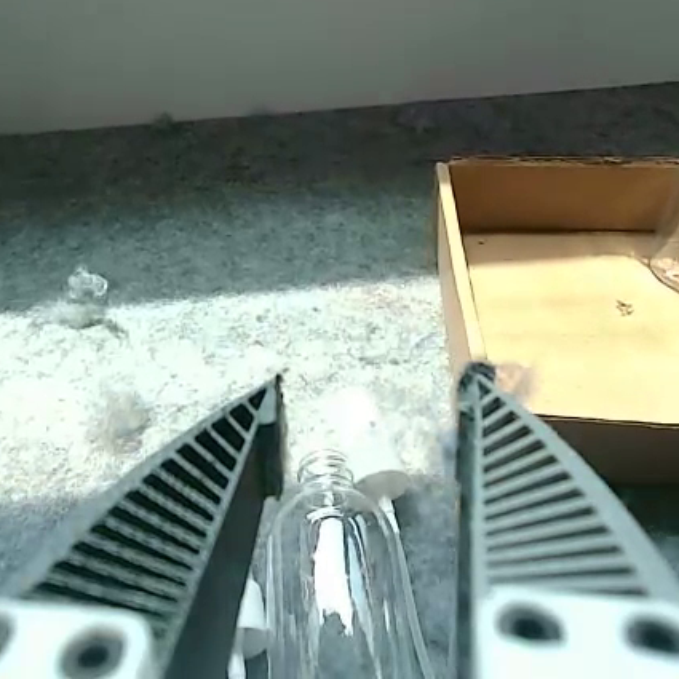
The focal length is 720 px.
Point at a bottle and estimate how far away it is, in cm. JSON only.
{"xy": [336, 598], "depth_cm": 23.7}
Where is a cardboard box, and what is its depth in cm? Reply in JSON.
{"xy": [548, 286], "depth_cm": 34.0}
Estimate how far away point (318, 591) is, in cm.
23.9
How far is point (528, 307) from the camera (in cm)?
33.0
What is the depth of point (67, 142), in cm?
44.8
